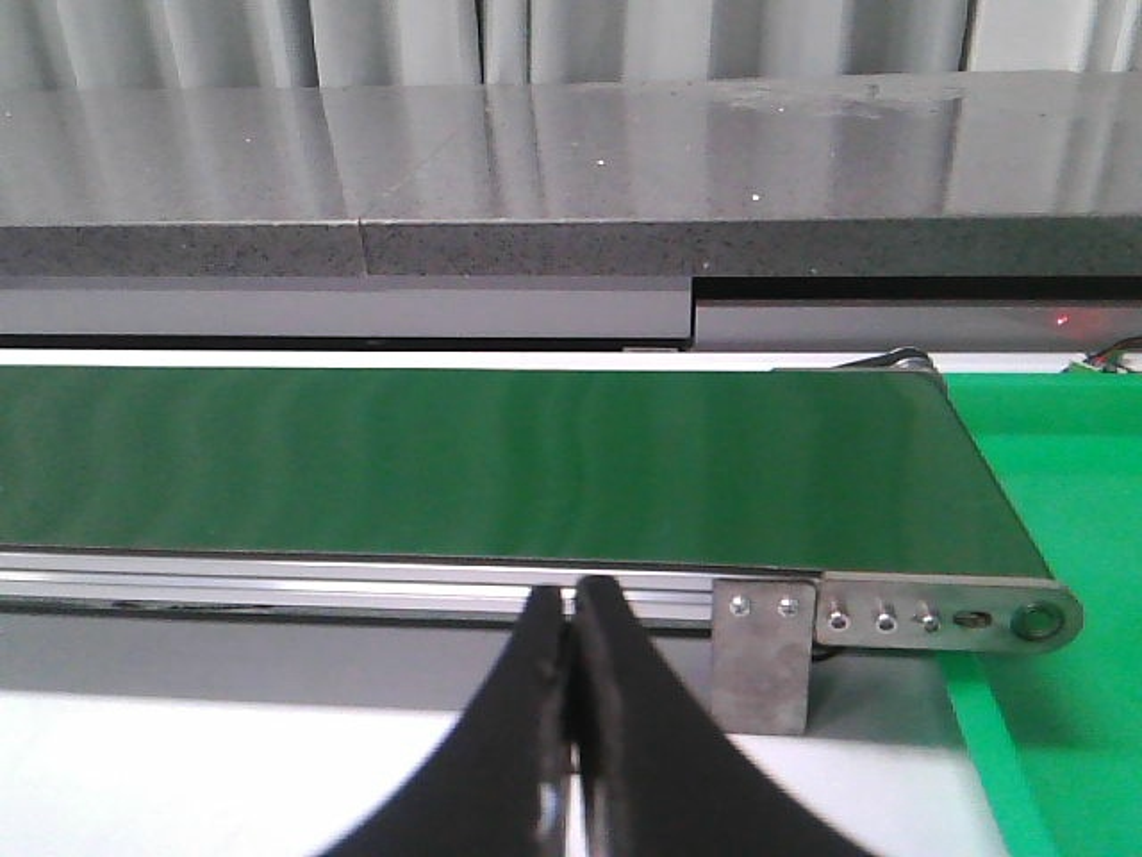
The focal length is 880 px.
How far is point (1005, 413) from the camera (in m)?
0.488
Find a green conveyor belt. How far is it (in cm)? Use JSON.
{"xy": [1060, 436], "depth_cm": 48.7}
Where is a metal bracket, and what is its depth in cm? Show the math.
Position in the image: (762, 616)
Edges: (712, 654), (810, 658)
Size in pixels = sqrt((810 - 712)^2 + (658 - 654)^2) = 98 px
Real size ≈ 3.3 cm
Distance = focal length * real size / size in pixels = 880 * 3.3 / 98 = 29.6 cm
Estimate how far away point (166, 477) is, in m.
0.361
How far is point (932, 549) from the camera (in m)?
0.300
